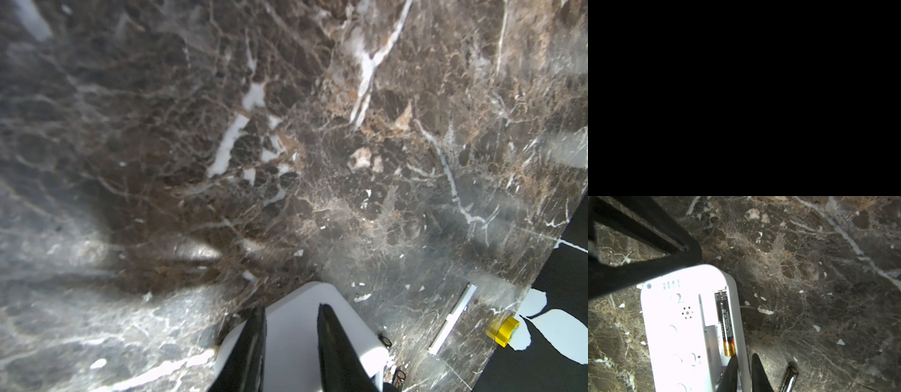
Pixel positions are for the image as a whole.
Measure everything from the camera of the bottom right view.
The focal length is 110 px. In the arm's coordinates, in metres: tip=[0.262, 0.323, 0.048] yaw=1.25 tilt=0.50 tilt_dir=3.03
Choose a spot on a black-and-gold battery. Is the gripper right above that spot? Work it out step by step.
Black-and-gold battery: at (726, 328)
Going straight down, the gripper lands at: (744, 358)
Gap right in the picture ≈ -0.012 m
Gap up in the picture ≈ 0.028 m
Picture right, in the arm's axes = (cos(yaw), sin(yaw)) = (cos(1.25), sin(1.25)) = (0.315, 0.949)
Picture up, in the arm's axes = (-sin(yaw), cos(yaw)) = (-0.949, 0.315)
Move = gap right * picture right + gap up * picture up = -0.012 * (0.315, 0.949) + 0.028 * (-0.949, 0.315) = (-0.030, -0.003) m
Target = tip + move = (0.262, 0.323) + (-0.030, -0.003) = (0.232, 0.320) m
Length of the move = sqrt((-0.030)^2 + (-0.003)^2) = 0.030 m
Lined up (within 0.02 m)? 0.030 >= 0.02, so no
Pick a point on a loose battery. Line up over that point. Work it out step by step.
Loose battery: at (789, 379)
Going straight down, the gripper lands at: (744, 358)
Gap right in the picture ≈ 0.047 m
Gap up in the picture ≈ -0.030 m
Picture right, in the arm's axes = (cos(yaw), sin(yaw)) = (cos(1.25), sin(1.25)) = (0.315, 0.949)
Picture up, in the arm's axes = (-sin(yaw), cos(yaw)) = (-0.949, 0.315)
Move = gap right * picture right + gap up * picture up = 0.047 * (0.315, 0.949) + (-0.030) * (-0.949, 0.315) = (0.043, 0.035) m
Target = tip + move = (0.262, 0.323) + (0.043, 0.035) = (0.305, 0.358) m
Length of the move = sqrt(0.043^2 + 0.035^2) = 0.055 m
Lined up already (within 0.02 m)? 0.055 >= 0.02, so no
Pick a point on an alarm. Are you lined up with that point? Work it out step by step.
Alarm: at (682, 332)
Going straight down, the gripper lands at: (744, 358)
Gap right in the picture ≈ -0.047 m
Gap up in the picture ≈ 0.024 m
Picture right, in the arm's axes = (cos(yaw), sin(yaw)) = (cos(1.25), sin(1.25)) = (0.315, 0.949)
Picture up, in the arm's axes = (-sin(yaw), cos(yaw)) = (-0.949, 0.315)
Move = gap right * picture right + gap up * picture up = -0.047 * (0.315, 0.949) + 0.024 * (-0.949, 0.315) = (-0.038, -0.037) m
Target = tip + move = (0.262, 0.323) + (-0.038, -0.037) = (0.224, 0.286) m
Length of the move = sqrt((-0.038)^2 + (-0.037)^2) = 0.053 m
Lined up (within 0.02 m)? 0.053 >= 0.02, so no
